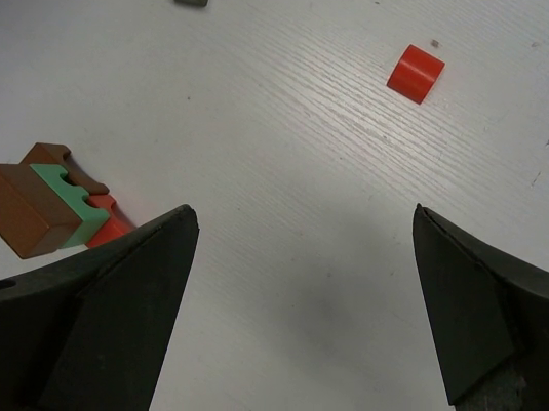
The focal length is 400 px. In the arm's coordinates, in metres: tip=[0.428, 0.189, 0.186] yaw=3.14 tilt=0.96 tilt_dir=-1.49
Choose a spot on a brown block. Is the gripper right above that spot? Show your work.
Brown block: pixel (35, 221)
Where the gripper would land: (338, 206)
Offset right in the image ~ -0.184 m
Offset up in the image ~ -0.010 m
Image right, in the arm's axes = (cos(yaw), sin(yaw)) = (cos(3.14), sin(3.14)) = (-1.000, 0.002)
Image up, in the arm's axes = (-sin(yaw), cos(yaw)) = (-0.002, -1.000)
Move = offset right * image right + offset up * image up = -0.184 * (-1.000, 0.002) + (-0.010) * (-0.002, -1.000) = (0.184, 0.010) m
New position = tip + move = (0.428, 0.189) + (0.184, 0.010) = (0.612, 0.199) m
Distance to move = sqrt(0.184**2 + 0.010**2) = 0.184 m
Lined up (within 0.02 m)? 0.184 >= 0.02, so no
